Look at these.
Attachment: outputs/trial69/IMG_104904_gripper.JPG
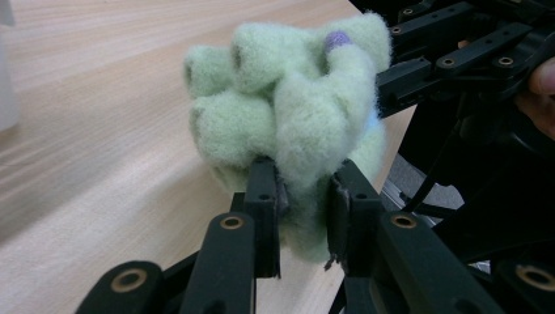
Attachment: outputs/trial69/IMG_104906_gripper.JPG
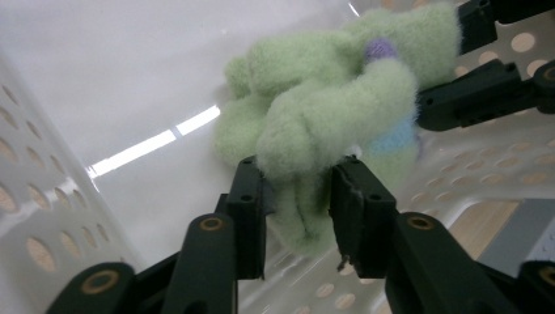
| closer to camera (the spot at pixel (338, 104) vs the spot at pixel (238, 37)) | the spot at pixel (338, 104) |
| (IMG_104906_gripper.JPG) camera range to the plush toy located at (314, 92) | 89 mm |
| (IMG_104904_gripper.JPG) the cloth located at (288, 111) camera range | 83 mm |
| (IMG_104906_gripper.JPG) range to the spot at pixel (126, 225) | 129 mm |
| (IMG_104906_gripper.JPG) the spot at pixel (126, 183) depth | 133 mm |
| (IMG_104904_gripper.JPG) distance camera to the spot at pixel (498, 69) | 125 mm |
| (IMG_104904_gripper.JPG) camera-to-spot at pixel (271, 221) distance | 73 mm |
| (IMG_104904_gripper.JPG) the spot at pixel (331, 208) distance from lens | 89 mm |
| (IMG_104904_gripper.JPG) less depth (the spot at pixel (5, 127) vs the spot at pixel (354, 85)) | the spot at pixel (354, 85) |
